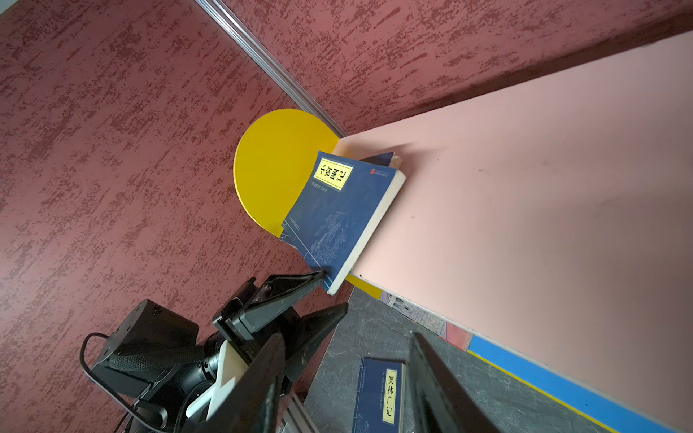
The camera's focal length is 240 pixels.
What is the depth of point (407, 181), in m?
0.255
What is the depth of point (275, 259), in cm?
71.9
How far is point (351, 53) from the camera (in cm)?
53.7
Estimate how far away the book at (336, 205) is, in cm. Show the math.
Real span ≈ 12.6 cm
Edge pixels: (305, 259), (364, 161)
Apparent span = √((364 − 305)² + (259 − 161)²) = 114 px
Distance = focal length × real span ÷ apparent span = 240 × 12.6 ÷ 114 = 26.5 cm
